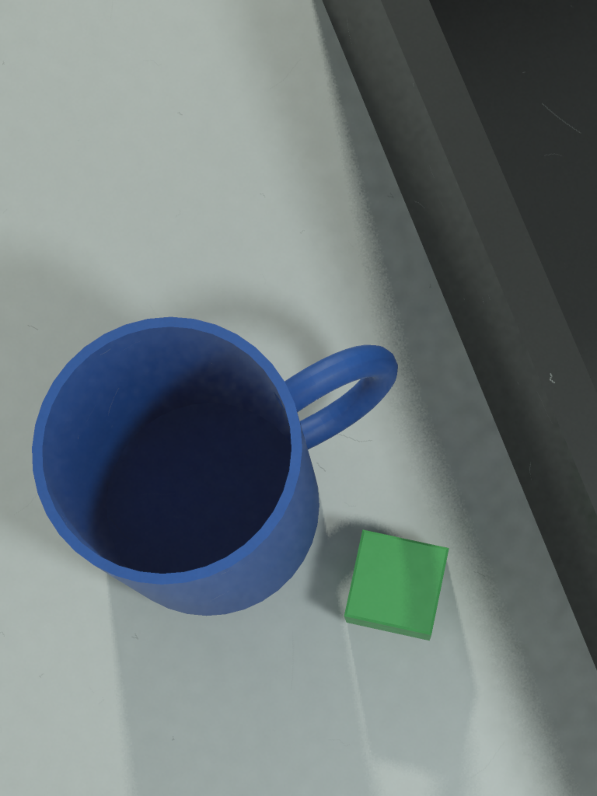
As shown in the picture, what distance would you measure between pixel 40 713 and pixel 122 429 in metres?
0.102

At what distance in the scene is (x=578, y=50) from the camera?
1.923 ft

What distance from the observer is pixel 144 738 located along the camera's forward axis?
54.5cm

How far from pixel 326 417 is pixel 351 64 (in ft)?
0.455

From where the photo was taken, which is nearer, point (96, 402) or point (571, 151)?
point (96, 402)

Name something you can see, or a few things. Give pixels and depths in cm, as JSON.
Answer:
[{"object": "mug", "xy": [193, 459], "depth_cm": 56.1}]

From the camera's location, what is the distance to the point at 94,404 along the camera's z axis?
1.638ft

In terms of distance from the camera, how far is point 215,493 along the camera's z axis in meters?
0.558

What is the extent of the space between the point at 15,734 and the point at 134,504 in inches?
3.50

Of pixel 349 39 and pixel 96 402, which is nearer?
pixel 96 402

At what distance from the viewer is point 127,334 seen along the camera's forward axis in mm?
463

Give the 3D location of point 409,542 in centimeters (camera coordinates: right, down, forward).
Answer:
(3.6, 4.7, 52.5)

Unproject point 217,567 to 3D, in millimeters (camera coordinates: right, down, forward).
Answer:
(-23, 48, 447)

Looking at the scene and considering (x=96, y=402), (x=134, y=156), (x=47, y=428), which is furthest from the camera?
(x=134, y=156)

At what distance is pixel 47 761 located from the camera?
21.46 inches

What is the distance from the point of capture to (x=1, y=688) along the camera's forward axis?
0.551m

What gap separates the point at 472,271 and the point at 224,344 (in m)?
0.081

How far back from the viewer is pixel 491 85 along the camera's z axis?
1.920ft
